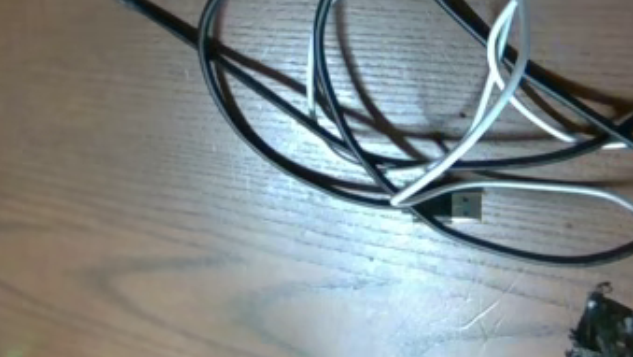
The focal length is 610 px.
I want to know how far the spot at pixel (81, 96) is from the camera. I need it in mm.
300 millimetres

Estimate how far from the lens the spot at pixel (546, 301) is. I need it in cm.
30.6 centimetres

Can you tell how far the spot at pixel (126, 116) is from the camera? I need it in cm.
30.1 centimetres

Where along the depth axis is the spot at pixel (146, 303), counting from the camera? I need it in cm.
37.2 centimetres

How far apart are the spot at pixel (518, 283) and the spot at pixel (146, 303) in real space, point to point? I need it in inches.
8.4 inches

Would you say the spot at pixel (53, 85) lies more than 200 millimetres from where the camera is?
yes

